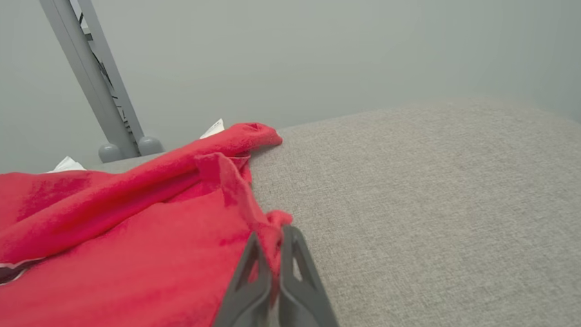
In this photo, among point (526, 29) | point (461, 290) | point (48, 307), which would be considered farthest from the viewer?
point (526, 29)

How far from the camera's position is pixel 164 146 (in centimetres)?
62.4

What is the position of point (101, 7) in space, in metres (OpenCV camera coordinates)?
(-0.271, -0.223, 0.498)

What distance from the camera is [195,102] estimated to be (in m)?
0.597

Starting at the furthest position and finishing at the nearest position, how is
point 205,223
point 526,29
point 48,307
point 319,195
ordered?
point 526,29
point 319,195
point 205,223
point 48,307

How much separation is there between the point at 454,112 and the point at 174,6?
1.361ft

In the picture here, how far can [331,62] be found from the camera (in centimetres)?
60.8

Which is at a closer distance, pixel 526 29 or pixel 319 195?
pixel 319 195

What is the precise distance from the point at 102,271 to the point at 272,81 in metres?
0.495

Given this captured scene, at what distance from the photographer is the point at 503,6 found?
0.614 metres

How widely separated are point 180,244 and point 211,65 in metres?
0.456

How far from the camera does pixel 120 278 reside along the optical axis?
145 mm

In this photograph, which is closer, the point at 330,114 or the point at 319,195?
the point at 319,195

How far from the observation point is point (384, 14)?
0.584m

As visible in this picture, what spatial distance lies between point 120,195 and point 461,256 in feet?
0.620

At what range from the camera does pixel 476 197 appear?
0.212 metres

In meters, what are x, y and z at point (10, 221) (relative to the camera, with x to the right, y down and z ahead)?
(-0.161, 0.032, 0.181)

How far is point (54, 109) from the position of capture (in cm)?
55.0

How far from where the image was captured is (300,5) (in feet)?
1.813

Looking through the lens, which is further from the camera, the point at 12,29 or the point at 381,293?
the point at 12,29

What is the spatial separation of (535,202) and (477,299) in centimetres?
8.7

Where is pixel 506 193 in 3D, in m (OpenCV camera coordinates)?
(0.130, 0.019, 0.213)

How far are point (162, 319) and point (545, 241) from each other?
18.9cm
